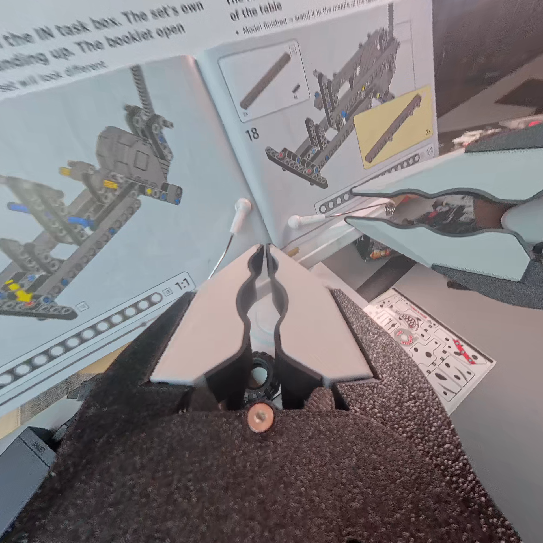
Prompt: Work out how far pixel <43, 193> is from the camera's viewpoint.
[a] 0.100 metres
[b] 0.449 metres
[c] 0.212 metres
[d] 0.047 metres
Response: a

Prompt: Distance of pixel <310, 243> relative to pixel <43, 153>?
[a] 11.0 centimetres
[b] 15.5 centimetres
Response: b

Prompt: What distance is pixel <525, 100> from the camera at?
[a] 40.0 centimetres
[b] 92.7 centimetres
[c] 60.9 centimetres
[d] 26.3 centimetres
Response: c

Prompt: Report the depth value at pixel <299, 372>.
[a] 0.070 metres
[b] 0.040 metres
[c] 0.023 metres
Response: a

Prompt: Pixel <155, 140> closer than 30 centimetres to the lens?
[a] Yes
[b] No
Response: a

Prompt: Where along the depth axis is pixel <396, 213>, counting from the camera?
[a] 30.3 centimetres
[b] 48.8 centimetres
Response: a

